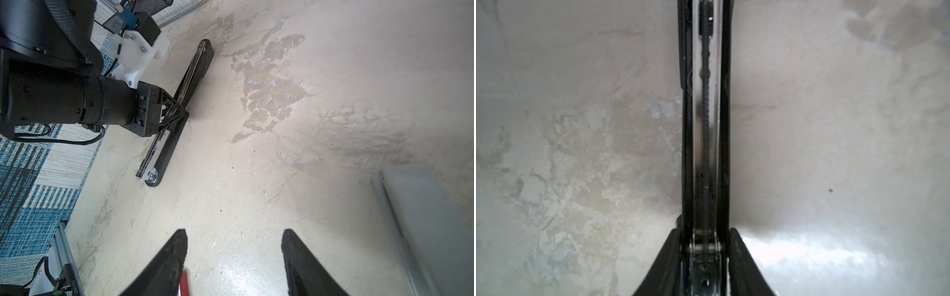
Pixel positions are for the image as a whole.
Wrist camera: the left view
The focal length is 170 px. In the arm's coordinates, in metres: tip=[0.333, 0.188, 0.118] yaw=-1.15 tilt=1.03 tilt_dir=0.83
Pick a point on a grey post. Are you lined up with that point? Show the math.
Grey post: at (422, 217)
Spot straight below the gripper: (288, 235)
Gap right in the picture ≈ 0.104 m
Gap up in the picture ≈ 0.012 m
Picture right, in the arm's axes = (cos(yaw), sin(yaw)) = (cos(-1.15), sin(-1.15)) = (0.408, -0.913)
Picture up, in the arm's axes = (-sin(yaw), cos(yaw)) = (0.913, 0.408)
Move = gap right × picture right + gap up × picture up = 0.104 × (0.408, -0.913) + 0.012 × (0.913, 0.408) = (0.053, -0.090) m
New position = tip + move = (0.333, 0.188) + (0.053, -0.090) = (0.386, 0.098) m
Distance to move = √(0.053² + (-0.090)²) = 0.104 m
Lined up (within 0.02 m)? 0.104 ≥ 0.02, so no
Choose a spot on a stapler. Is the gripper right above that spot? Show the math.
Stapler: at (164, 151)
Spot straight below the gripper: (288, 235)
Gap right in the picture ≈ -0.222 m
Gap up in the picture ≈ 0.139 m
Picture right, in the arm's axes = (cos(yaw), sin(yaw)) = (cos(-1.15), sin(-1.15)) = (0.408, -0.913)
Picture up, in the arm's axes = (-sin(yaw), cos(yaw)) = (0.913, 0.408)
Move = gap right × picture right + gap up × picture up = -0.222 × (0.408, -0.913) + 0.139 × (0.913, 0.408) = (0.036, 0.259) m
New position = tip + move = (0.333, 0.188) + (0.036, 0.259) = (0.369, 0.447) m
Distance to move = √(0.036² + 0.259²) = 0.261 m
Lined up (within 0.02 m)? 0.261 ≥ 0.02, so no
